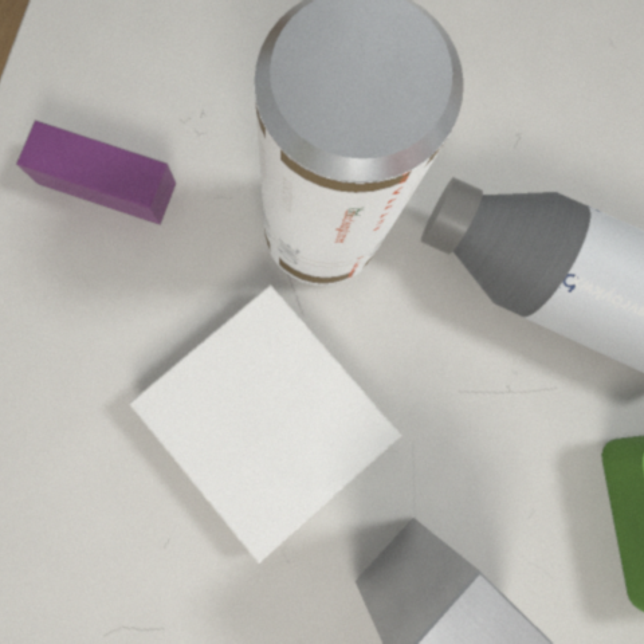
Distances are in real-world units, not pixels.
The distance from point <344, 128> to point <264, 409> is 13.3 cm.
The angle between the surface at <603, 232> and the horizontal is 20 deg.
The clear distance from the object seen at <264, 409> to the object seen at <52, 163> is 5.9 cm.
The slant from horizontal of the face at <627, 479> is 90 deg.
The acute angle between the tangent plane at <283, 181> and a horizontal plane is 90 deg.
